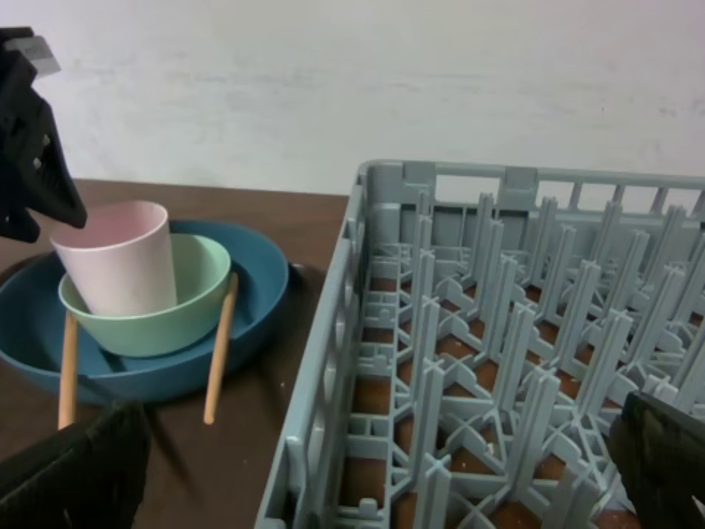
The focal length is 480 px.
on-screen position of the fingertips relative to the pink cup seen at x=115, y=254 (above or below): Below.
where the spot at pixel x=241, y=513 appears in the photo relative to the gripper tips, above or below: Below.
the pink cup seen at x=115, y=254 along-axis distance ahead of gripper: 199 mm.
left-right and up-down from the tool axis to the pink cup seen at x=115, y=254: 162 mm left / 48 mm down.
